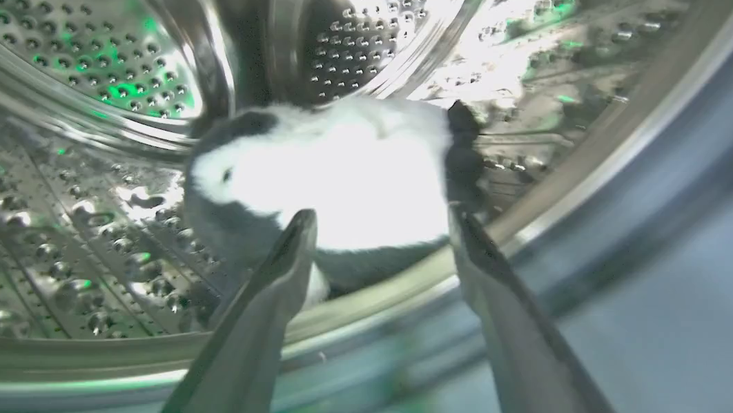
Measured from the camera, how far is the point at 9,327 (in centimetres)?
10.9

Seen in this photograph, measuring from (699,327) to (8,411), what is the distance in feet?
0.660

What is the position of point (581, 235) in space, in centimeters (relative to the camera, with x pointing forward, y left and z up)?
(12.7, -8.3, -1.1)

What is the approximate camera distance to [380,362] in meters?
0.133

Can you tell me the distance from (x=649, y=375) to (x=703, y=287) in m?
0.032

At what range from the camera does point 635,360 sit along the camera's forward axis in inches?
3.95

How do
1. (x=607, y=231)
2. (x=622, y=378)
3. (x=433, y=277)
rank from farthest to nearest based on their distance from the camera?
(x=433, y=277)
(x=607, y=231)
(x=622, y=378)

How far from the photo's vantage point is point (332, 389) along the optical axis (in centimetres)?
12.8

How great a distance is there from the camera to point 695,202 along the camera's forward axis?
0.104 m

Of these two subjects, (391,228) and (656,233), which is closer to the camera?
(656,233)

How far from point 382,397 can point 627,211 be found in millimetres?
112

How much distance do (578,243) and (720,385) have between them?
56 millimetres

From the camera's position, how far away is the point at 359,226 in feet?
0.548

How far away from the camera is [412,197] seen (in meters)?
0.165

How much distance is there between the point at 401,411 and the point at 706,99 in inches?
6.02

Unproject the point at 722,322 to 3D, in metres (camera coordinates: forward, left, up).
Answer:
(0.091, -0.103, -0.034)

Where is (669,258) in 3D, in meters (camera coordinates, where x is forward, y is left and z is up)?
(0.105, -0.099, -0.017)

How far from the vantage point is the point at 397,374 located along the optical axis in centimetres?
13.0

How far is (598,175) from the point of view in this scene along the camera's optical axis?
0.128m

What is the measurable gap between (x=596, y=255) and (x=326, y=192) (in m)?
0.119

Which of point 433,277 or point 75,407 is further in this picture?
point 433,277

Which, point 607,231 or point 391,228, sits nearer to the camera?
point 607,231

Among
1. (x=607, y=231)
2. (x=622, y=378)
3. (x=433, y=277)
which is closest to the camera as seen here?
(x=622, y=378)
